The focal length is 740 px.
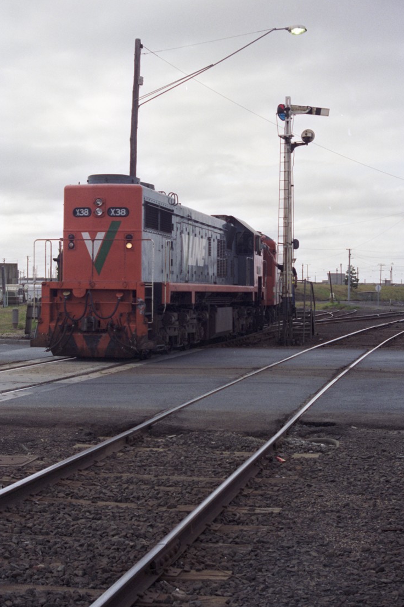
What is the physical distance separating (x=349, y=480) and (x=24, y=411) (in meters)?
4.86

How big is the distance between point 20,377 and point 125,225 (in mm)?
4377

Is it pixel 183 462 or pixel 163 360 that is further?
pixel 163 360

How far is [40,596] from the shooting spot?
12.7ft

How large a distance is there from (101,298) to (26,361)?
221cm

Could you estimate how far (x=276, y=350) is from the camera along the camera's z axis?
20.1 metres

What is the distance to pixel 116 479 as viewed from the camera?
6.39 meters

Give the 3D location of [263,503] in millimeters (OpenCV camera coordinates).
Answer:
(472, 1541, 5700)

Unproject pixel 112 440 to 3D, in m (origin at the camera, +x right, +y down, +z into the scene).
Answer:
(-0.91, 1.40, 7.53)

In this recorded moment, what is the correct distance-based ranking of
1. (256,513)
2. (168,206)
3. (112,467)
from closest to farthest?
(256,513) → (112,467) → (168,206)

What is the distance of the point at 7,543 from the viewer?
468 centimetres

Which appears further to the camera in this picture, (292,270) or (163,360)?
(292,270)

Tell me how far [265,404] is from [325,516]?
4950 millimetres

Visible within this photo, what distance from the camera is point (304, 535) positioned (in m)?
4.92

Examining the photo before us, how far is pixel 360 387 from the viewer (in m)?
12.2

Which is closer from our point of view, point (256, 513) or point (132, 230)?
point (256, 513)

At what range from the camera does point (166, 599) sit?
3.88m

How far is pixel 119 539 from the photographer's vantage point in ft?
15.6

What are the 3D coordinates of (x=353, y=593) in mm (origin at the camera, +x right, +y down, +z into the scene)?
(809, 1552, 3962)

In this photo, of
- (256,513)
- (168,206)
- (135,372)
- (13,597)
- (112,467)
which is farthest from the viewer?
(168,206)

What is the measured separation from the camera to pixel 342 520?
17.3 ft

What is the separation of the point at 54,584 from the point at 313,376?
398 inches

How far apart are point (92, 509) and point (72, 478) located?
0.97 m
